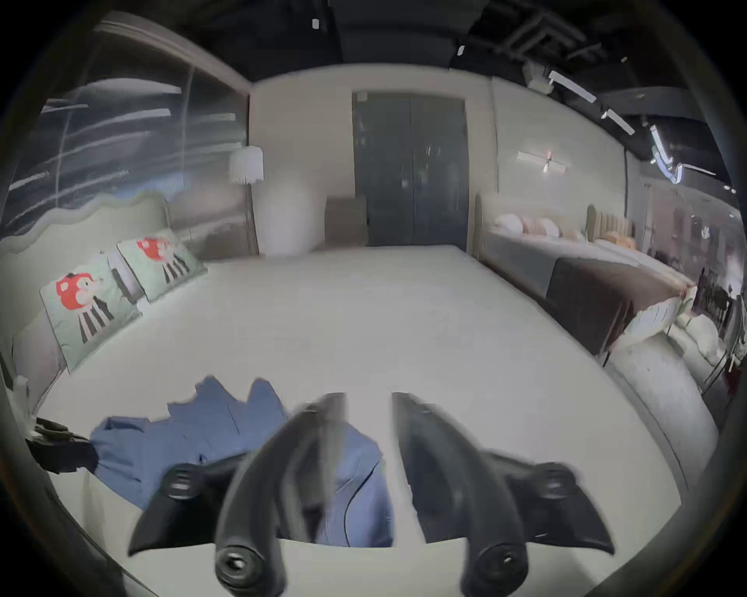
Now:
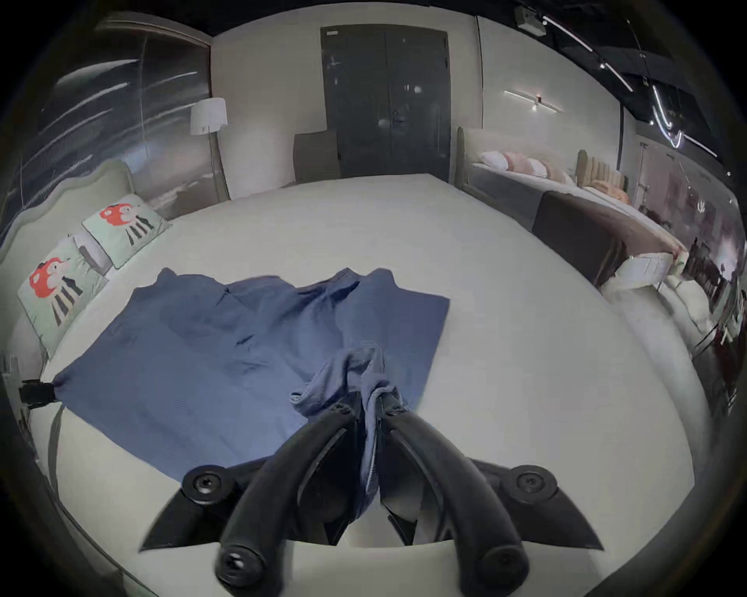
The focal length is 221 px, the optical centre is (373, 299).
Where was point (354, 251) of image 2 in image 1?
[407, 343]
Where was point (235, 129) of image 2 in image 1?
[270, 182]
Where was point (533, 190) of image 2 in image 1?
[547, 257]
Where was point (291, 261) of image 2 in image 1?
[355, 349]
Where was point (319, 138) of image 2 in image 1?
[349, 204]
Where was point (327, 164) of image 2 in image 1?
[355, 228]
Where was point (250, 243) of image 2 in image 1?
[307, 320]
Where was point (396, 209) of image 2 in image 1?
[434, 296]
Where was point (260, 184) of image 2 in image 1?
[288, 238]
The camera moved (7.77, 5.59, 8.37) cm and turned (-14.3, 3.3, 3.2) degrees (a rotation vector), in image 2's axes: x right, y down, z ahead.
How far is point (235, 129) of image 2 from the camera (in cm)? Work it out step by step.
Match in image 1: (270, 182)
Lens distortion: too large to triangulate
Depth by eye ≈ 170.7 cm
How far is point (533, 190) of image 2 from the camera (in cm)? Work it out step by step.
Match in image 1: (547, 257)
Lens distortion: too large to triangulate
Depth by eye ≈ 121.9 cm
